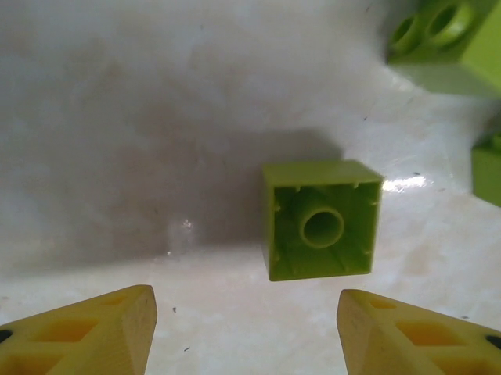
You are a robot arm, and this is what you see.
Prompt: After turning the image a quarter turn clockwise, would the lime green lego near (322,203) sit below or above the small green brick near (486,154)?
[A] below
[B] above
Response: B

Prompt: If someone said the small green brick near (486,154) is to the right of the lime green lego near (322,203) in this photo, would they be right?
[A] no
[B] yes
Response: B

